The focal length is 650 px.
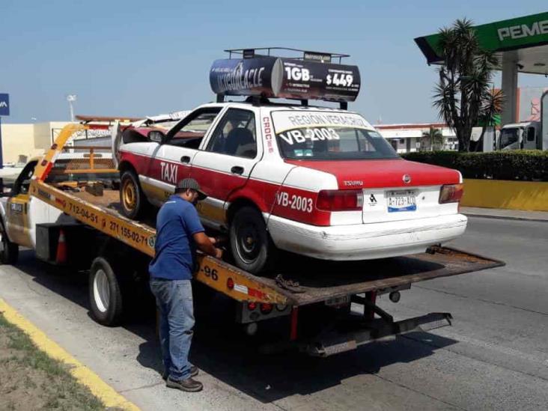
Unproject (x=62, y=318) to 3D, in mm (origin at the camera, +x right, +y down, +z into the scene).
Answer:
(-2467, 1319, 7574)

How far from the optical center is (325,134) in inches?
236

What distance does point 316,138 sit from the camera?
591 centimetres

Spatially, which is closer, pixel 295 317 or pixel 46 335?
pixel 295 317

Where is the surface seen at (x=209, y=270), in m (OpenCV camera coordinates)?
(-0.54, 0.55, 5.43)

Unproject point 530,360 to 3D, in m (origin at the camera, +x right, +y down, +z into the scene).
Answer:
(2.40, 1.45, 6.08)

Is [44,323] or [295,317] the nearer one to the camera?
[295,317]

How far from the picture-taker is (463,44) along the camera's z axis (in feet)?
79.4

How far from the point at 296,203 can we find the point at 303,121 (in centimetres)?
118

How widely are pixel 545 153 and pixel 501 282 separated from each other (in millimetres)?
11952

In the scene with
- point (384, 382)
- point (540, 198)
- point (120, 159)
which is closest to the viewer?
point (384, 382)

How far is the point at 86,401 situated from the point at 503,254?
9.08m

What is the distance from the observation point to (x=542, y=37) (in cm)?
2488

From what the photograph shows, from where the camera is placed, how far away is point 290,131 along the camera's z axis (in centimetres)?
584

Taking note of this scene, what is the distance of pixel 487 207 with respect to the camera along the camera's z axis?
2136cm

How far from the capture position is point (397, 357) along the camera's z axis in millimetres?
6234

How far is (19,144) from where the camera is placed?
70062 millimetres

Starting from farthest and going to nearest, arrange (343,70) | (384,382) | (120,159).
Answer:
(120,159) → (343,70) → (384,382)

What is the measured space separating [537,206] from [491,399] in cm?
1599

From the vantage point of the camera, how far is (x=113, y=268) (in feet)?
23.2

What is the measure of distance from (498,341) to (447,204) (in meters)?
1.84

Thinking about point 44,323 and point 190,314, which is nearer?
point 190,314

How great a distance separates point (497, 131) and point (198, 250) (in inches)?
1279
